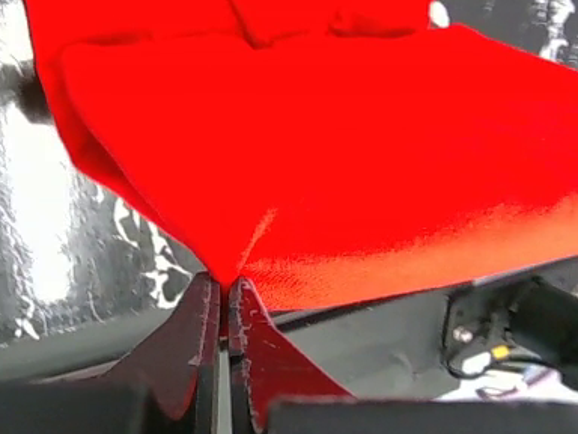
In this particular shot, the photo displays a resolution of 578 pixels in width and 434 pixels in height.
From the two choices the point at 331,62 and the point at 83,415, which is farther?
the point at 331,62

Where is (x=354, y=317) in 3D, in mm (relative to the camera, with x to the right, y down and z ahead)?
(49, 76, 455)

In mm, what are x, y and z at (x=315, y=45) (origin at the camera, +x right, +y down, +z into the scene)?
(14, -97, 335)

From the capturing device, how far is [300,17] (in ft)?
1.108

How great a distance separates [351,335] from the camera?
0.459m

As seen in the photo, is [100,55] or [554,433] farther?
[100,55]

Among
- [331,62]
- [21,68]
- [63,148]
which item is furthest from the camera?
[331,62]

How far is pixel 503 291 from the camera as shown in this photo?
0.544 meters

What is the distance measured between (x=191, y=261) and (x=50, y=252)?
87mm

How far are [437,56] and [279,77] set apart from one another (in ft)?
0.328

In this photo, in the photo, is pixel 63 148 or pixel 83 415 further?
pixel 63 148

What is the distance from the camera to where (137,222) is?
1.080ft

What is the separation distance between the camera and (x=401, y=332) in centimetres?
49.2

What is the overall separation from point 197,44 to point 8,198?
0.126 metres

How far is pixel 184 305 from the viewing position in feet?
0.388

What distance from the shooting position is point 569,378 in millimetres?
494

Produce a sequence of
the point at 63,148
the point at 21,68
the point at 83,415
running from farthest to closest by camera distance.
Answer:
the point at 63,148, the point at 21,68, the point at 83,415

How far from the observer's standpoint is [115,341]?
0.345 metres

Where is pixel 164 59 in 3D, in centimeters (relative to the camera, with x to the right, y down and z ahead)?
(-6.2, -7.8, 28.5)

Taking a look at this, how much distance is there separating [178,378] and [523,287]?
0.528 m

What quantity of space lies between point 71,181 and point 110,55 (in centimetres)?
7.0

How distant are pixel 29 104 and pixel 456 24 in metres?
0.284

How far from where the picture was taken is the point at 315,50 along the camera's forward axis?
0.329 m
